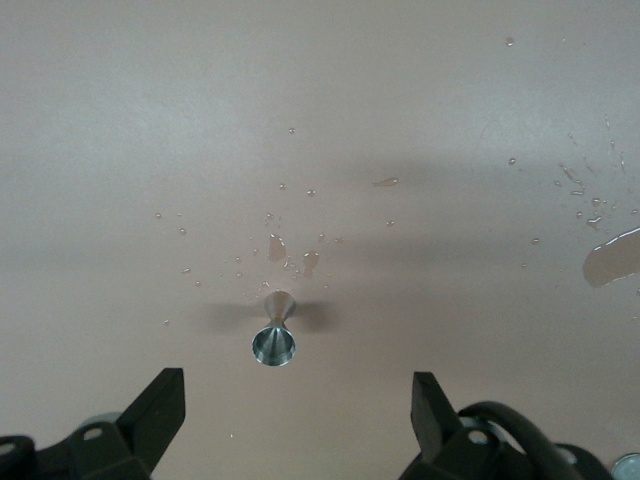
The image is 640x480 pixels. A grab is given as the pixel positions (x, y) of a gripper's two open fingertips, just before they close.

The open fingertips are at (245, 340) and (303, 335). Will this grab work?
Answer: Yes

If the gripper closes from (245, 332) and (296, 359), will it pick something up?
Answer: Yes

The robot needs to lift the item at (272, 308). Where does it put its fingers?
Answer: [[247, 341], [302, 343]]

